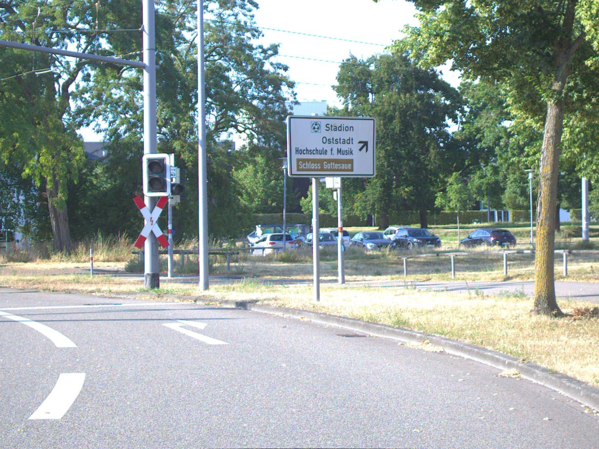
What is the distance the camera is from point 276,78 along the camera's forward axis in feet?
189

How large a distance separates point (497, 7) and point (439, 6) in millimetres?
1650

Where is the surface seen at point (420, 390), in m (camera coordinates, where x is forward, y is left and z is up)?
(11.60, -1.10, -1.49)

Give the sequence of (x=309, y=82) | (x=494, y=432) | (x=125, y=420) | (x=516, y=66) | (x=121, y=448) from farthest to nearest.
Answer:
1. (x=309, y=82)
2. (x=516, y=66)
3. (x=125, y=420)
4. (x=494, y=432)
5. (x=121, y=448)

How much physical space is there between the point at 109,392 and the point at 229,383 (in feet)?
3.99

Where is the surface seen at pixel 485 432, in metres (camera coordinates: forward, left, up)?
(9.27, -1.34, -1.49)

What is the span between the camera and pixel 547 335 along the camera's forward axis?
1653 cm

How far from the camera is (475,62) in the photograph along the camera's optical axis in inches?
810

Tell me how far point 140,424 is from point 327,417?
144 centimetres

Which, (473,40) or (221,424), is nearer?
(221,424)

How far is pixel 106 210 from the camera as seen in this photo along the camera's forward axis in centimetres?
6141

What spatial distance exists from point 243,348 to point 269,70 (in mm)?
44662

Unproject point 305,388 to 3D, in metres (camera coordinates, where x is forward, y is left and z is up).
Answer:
(11.76, -0.05, -1.49)

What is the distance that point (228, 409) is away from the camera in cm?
1041

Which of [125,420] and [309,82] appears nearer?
[125,420]

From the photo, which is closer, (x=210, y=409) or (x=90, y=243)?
(x=210, y=409)

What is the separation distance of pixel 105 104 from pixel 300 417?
5034 cm

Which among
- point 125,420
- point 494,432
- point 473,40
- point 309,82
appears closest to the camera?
point 494,432

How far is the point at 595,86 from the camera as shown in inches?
764

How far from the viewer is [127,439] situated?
29.8 ft

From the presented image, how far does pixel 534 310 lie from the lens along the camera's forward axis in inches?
835

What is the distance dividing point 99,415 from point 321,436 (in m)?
1.94

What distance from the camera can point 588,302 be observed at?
71.7 ft
